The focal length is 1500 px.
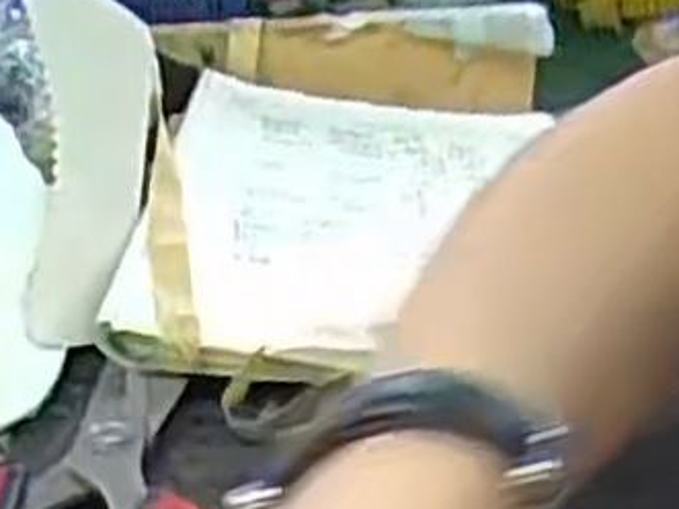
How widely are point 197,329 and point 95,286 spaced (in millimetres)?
40

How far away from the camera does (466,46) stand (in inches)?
24.44

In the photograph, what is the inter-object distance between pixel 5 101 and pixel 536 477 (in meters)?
0.323

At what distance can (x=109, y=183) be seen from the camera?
489 mm

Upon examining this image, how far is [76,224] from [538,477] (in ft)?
0.786

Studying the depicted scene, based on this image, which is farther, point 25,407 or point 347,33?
point 347,33

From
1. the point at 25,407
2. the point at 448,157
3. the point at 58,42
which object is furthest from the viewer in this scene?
the point at 448,157

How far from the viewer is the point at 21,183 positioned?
47.4 cm

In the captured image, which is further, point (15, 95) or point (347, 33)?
point (347, 33)

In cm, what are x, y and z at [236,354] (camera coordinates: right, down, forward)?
(-2.9, 2.8, 42.7)

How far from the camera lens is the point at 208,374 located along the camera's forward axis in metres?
0.430

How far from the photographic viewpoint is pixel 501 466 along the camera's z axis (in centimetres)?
25.7

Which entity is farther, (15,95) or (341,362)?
(15,95)

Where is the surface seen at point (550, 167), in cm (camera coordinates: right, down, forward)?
(4.8, -2.0, 34.9)

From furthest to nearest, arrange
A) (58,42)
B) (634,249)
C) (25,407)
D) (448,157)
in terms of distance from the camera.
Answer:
(448,157)
(58,42)
(25,407)
(634,249)

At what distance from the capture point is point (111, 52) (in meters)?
0.524

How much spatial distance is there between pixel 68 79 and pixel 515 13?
0.712 ft

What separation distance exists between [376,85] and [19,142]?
18.2cm

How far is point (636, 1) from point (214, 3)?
761 millimetres

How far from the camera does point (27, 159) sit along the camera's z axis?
19.21 inches

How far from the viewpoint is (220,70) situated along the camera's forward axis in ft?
1.955

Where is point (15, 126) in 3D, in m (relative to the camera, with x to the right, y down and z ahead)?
(-0.112, -0.045, 0.515)

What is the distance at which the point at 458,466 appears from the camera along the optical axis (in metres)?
0.255
